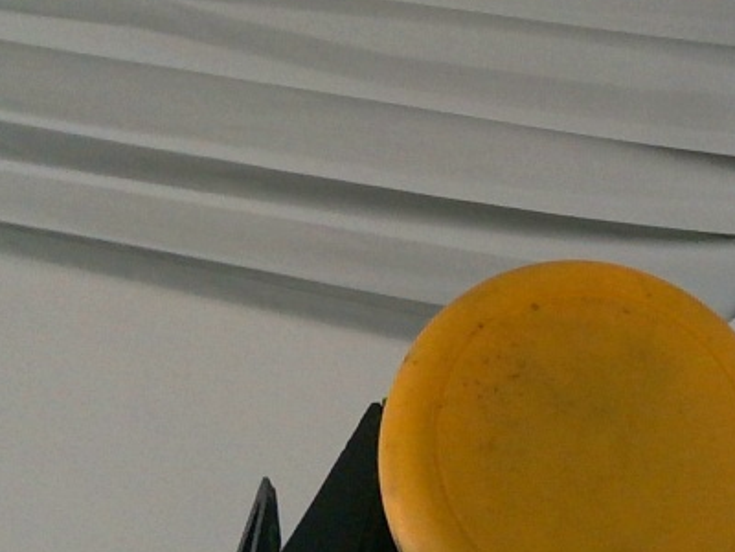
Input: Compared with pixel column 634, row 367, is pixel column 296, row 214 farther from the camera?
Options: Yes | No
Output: Yes
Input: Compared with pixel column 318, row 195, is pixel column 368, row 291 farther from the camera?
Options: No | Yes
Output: Yes
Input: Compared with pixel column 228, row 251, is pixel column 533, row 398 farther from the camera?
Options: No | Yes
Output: No
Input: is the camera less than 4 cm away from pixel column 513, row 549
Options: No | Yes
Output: No
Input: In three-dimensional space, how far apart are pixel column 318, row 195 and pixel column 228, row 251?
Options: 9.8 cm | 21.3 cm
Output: 21.3 cm
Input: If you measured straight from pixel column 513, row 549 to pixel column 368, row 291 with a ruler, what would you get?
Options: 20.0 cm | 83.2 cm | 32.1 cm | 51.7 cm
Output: 83.2 cm
